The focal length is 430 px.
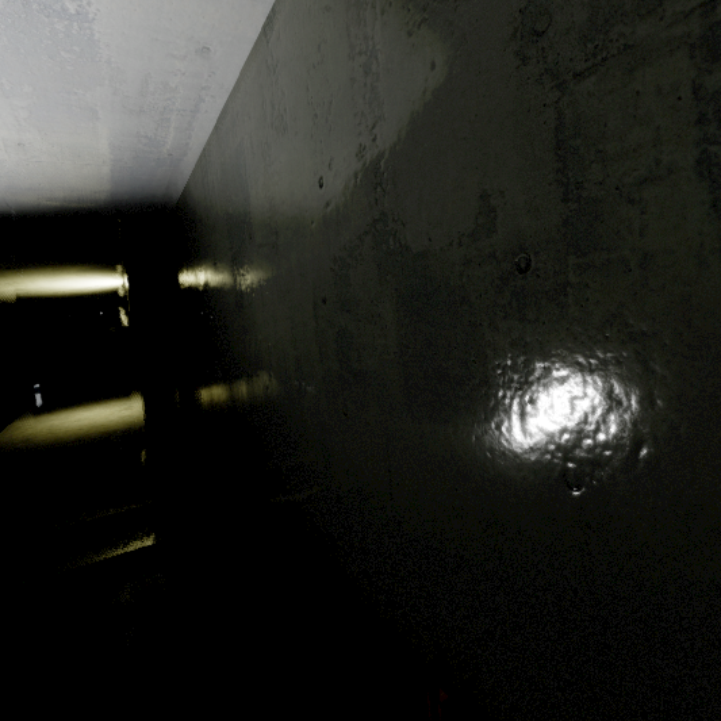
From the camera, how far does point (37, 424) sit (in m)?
10.8

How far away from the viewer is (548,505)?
105 cm

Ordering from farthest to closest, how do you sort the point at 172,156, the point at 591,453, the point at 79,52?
the point at 172,156
the point at 79,52
the point at 591,453

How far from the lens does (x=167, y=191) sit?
443cm

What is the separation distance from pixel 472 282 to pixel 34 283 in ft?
39.5

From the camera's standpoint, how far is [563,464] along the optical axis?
3.29 ft

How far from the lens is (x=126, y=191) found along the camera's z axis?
14.0ft

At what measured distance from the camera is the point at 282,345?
8.03 ft

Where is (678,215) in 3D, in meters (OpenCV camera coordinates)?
(0.53, -0.24, 0.74)

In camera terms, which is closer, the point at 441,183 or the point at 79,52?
the point at 441,183

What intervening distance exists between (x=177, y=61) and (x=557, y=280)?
8.10 feet

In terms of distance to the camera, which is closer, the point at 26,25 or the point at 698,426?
the point at 698,426

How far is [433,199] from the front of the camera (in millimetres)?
1219

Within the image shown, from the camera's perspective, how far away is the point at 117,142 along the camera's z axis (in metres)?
3.16

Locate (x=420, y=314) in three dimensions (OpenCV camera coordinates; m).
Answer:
(0.18, -0.15, 1.35)

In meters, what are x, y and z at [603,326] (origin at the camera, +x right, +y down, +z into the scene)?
(0.47, -0.07, 0.87)

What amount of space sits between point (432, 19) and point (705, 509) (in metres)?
1.27

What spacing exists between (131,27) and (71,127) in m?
1.26

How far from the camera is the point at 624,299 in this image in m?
0.83

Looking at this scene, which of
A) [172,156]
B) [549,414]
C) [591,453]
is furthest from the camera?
[172,156]

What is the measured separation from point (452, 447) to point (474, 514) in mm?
194

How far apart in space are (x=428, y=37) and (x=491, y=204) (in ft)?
1.71

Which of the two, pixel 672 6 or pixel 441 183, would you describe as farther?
pixel 441 183
